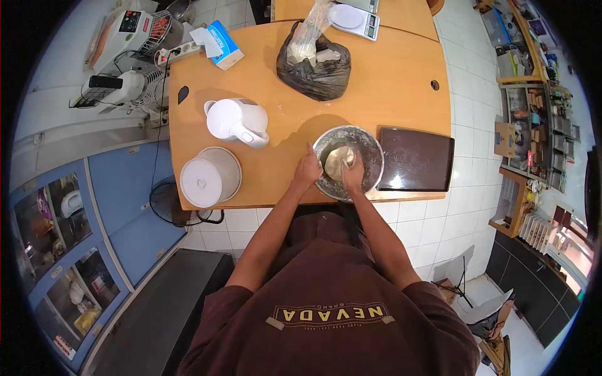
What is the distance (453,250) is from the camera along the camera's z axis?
65.59 inches

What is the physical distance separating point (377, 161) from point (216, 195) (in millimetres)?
543

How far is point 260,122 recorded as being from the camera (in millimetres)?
609

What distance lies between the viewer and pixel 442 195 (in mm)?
702

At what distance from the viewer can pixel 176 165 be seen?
699 mm

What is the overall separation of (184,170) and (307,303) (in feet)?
1.81

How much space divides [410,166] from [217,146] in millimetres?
738

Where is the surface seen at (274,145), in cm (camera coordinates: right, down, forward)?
(-10.7, -17.6, 66.1)

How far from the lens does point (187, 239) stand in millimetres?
1479

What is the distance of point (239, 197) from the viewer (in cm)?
70.6

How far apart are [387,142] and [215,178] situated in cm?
60.8

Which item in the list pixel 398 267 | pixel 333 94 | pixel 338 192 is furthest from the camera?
pixel 338 192

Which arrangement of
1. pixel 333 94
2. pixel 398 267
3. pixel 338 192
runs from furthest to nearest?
pixel 338 192 > pixel 333 94 > pixel 398 267

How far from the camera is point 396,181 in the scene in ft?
2.28

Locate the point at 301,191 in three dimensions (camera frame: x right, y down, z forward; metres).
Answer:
(-0.009, -0.009, 0.508)

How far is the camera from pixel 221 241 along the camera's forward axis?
1.73m

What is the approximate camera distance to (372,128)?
0.63 metres

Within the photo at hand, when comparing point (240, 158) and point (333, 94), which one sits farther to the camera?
point (240, 158)

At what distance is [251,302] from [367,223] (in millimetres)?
355

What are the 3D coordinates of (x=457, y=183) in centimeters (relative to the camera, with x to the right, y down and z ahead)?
(152.9, -11.9, 148.1)

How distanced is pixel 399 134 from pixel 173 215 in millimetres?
1504

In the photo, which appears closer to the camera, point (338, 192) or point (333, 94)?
point (333, 94)

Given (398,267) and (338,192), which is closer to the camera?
(398,267)
